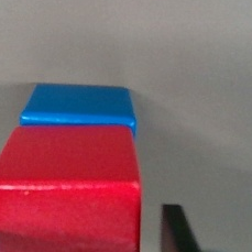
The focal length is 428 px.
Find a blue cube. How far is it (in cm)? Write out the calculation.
Location: (79, 106)
Opposite edges: (28, 101), (134, 112)
Size in pixels = √((134 - 28)² + (112 - 101)²) = 107 px
Actual size ≈ 4.9 cm
Distance = focal length · actual size / size in pixels = 428 · 4.9 / 107 = 19.6 cm
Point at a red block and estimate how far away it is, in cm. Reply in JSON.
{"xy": [64, 226], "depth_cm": 13.7}
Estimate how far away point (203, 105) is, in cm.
22.9
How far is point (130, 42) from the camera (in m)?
0.22
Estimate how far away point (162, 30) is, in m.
0.22
